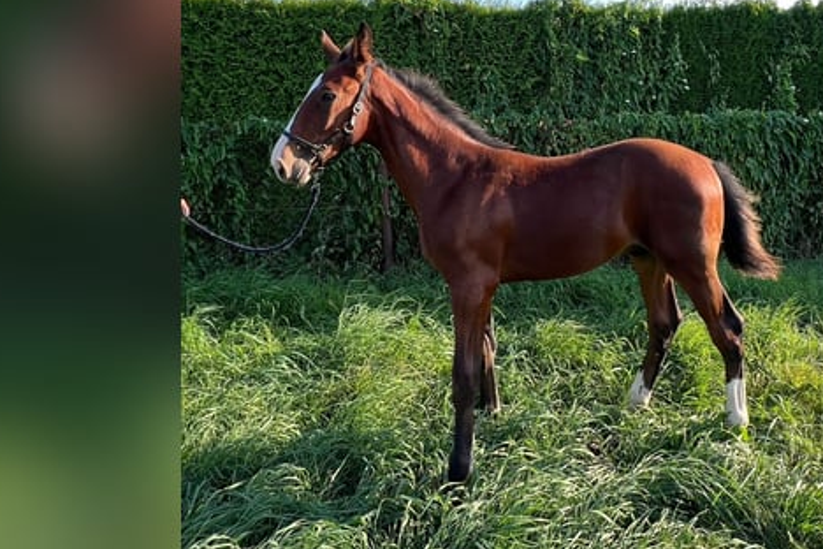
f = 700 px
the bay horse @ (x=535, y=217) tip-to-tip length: 1.43 m.
